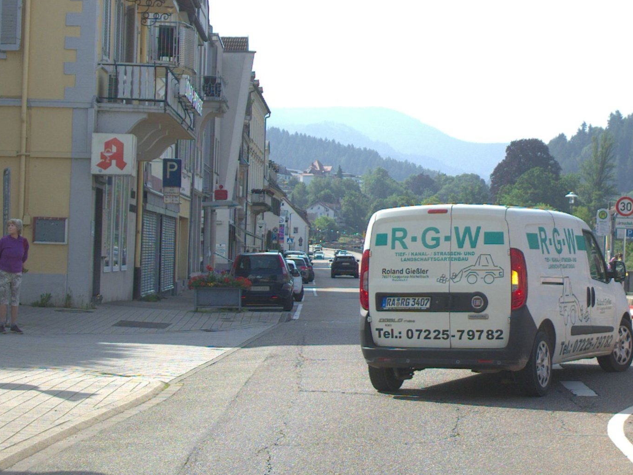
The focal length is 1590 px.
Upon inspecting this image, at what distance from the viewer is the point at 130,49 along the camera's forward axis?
3465 centimetres

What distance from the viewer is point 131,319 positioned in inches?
1111

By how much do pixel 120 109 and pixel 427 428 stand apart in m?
20.4

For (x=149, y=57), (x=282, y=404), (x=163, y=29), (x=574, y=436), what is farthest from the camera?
(x=163, y=29)

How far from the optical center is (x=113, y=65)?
1249 inches

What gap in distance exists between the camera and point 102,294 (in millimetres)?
31549

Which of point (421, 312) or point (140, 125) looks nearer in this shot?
point (421, 312)

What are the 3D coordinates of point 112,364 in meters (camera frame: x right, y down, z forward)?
(-2.50, 1.54, 19.44)

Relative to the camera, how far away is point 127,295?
35689 millimetres

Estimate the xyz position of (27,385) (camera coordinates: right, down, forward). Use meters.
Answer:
(-2.86, 1.46, 15.73)

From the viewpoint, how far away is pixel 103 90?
103 ft

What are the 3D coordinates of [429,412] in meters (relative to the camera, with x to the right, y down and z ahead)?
(1.00, 1.53, 14.01)

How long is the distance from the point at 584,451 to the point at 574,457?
211 millimetres

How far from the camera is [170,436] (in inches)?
484

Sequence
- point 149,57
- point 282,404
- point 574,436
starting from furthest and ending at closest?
point 149,57 > point 282,404 > point 574,436

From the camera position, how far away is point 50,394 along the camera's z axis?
15.0 meters

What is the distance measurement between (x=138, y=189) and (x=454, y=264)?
22991 mm

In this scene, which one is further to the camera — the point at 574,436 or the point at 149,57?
the point at 149,57

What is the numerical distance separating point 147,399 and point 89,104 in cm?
1732

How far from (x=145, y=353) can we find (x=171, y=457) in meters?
9.89

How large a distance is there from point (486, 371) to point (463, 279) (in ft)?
2.86

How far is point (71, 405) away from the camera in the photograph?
1410cm

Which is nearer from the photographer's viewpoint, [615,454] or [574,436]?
[615,454]
